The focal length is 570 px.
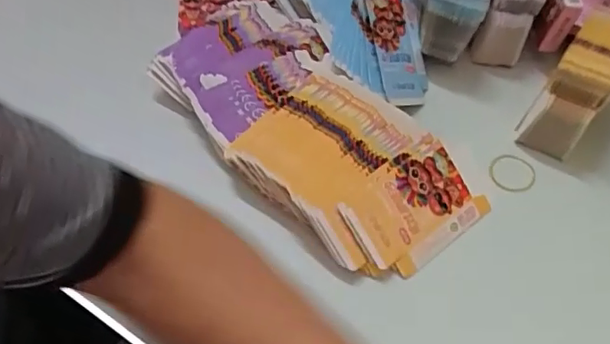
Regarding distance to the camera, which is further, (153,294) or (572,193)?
(572,193)

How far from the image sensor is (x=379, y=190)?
19.32 inches

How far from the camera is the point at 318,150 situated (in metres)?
0.507

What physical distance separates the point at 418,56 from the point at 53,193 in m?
0.435

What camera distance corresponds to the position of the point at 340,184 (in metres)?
0.487

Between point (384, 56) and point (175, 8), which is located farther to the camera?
point (175, 8)

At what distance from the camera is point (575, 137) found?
1.799 ft

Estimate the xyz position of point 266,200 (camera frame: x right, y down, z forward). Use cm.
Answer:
(-3.5, 2.6, 51.3)

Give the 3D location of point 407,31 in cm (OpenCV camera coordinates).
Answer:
(10.9, -14.9, 60.8)

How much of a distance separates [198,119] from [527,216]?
32.1 cm

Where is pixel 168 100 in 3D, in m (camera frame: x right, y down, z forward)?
(-0.138, -0.073, 0.581)

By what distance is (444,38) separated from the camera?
0.584m

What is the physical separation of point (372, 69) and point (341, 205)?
167 millimetres

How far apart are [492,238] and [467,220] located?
0.027m

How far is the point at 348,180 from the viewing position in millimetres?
489

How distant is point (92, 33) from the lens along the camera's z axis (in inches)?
27.02

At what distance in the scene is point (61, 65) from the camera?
2.323 feet

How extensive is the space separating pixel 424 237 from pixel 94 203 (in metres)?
0.298

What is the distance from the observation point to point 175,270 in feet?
1.005

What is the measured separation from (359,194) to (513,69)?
0.282m

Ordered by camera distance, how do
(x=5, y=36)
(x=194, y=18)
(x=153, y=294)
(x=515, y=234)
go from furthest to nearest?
1. (x=5, y=36)
2. (x=194, y=18)
3. (x=515, y=234)
4. (x=153, y=294)

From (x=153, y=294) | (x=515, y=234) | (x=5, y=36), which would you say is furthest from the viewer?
(x=5, y=36)

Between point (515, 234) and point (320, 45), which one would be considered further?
point (320, 45)
